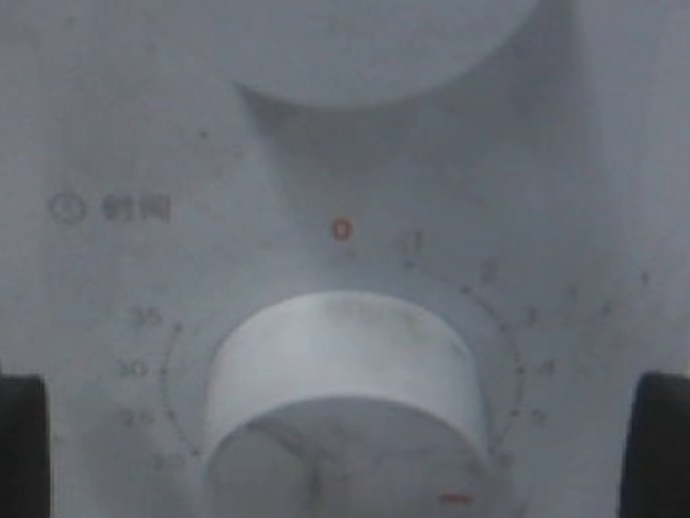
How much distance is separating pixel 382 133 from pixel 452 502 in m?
0.05

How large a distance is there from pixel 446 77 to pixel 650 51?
1.22 inches

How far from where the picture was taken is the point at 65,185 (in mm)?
124

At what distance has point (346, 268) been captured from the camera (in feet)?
0.44

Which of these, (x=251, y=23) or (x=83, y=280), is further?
(x=83, y=280)

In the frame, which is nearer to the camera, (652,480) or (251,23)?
(251,23)

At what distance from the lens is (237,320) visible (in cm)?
13.9

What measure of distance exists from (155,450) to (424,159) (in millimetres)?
65

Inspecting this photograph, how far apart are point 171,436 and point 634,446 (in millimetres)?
68

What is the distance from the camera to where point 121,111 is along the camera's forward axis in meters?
0.12

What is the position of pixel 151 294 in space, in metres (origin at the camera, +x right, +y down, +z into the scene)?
(-0.026, 0.005, 0.136)

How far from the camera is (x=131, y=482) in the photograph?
159mm

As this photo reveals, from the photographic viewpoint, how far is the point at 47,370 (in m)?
0.14

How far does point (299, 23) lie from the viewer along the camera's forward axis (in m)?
0.09

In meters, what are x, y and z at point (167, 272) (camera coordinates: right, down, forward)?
(-0.024, 0.002, 0.133)

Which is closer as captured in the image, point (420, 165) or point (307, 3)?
point (307, 3)

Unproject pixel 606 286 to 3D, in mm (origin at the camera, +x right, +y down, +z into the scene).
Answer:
(35, 4, 136)

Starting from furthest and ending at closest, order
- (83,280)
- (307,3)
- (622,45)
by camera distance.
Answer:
(83,280) → (622,45) → (307,3)

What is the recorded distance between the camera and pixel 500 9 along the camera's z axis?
0.302ft

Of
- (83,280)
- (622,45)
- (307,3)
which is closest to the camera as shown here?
(307,3)

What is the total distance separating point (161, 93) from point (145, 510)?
3.04 inches

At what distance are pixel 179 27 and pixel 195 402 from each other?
0.07m

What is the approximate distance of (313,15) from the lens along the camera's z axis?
9.3cm
